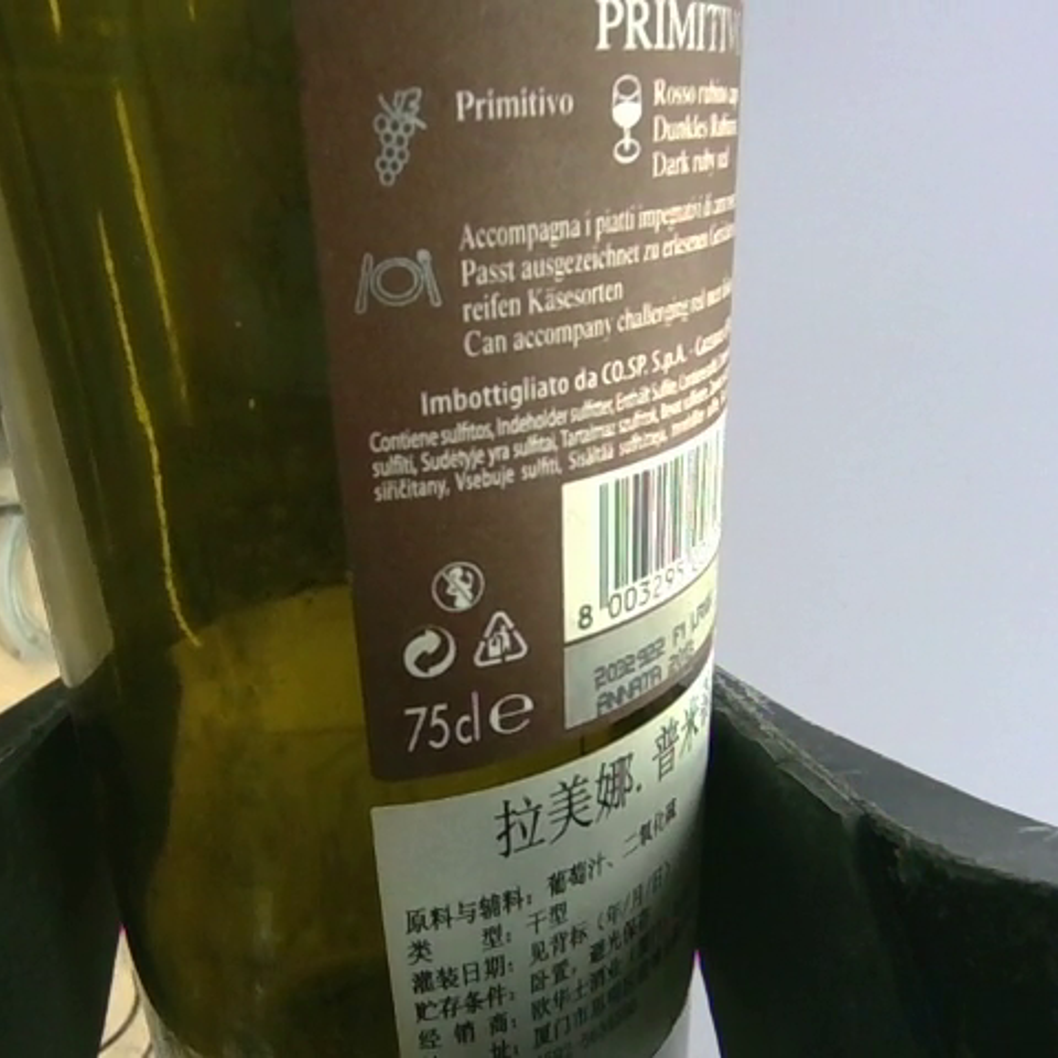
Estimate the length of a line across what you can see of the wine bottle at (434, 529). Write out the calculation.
Real size ≈ 6.5 cm
Edge pixels: (29, 529), (719, 529)
Apparent size = 719 - 29 = 690 px
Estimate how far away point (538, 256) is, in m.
0.07
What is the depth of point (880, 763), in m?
0.10
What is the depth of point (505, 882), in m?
0.09
